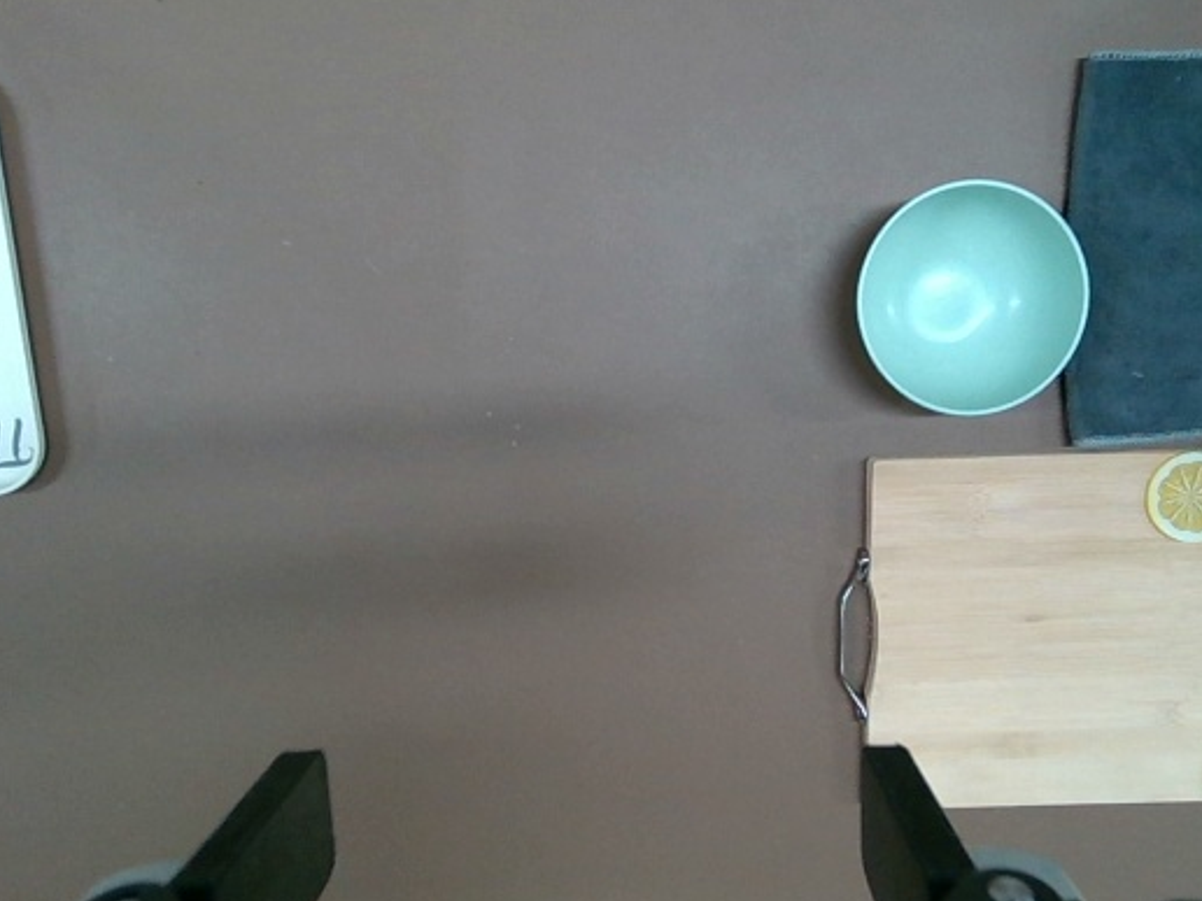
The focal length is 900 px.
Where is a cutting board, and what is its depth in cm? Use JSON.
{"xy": [1054, 646], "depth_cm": 58.3}
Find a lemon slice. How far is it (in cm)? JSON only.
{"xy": [1193, 499], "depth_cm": 56.8}
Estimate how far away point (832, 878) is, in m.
0.61
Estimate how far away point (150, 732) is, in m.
0.60
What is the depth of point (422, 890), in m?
0.61
